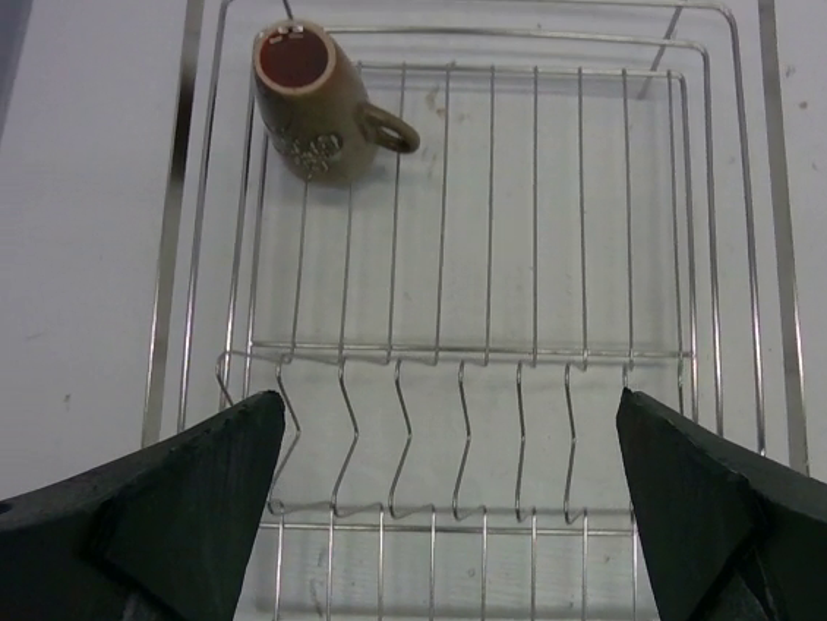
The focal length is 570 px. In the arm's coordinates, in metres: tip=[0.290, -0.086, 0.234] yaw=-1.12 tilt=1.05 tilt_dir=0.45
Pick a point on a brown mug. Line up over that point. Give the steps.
Brown mug: at (322, 120)
Where the gripper would land: (454, 452)
Error right in the picture ≈ -0.071 m
Error up in the picture ≈ 0.172 m
Picture right, in the arm's axes = (cos(yaw), sin(yaw)) = (cos(-1.12), sin(-1.12)) = (0.436, -0.900)
Picture up, in the arm's axes = (-sin(yaw), cos(yaw)) = (0.900, 0.436)
Move = error right × picture right + error up × picture up = -0.071 × (0.436, -0.900) + 0.172 × (0.900, 0.436) = (0.124, 0.139) m
Target = tip + move = (0.290, -0.086) + (0.124, 0.139) = (0.414, 0.053) m
Distance to move = √(0.124² + 0.139²) = 0.186 m
Lined up before the move (within 0.02 m)? 0.186 ≥ 0.02, so no
